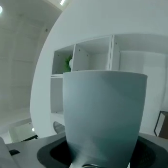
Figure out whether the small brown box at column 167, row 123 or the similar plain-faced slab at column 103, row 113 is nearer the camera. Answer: The similar plain-faced slab
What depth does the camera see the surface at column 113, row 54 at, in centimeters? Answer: 41 cm
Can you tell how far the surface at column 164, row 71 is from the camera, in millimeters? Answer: 360 mm
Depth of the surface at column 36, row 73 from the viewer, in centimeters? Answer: 166 cm
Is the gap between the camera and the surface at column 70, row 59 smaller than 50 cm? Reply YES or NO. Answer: NO
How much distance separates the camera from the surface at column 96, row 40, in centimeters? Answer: 51 cm
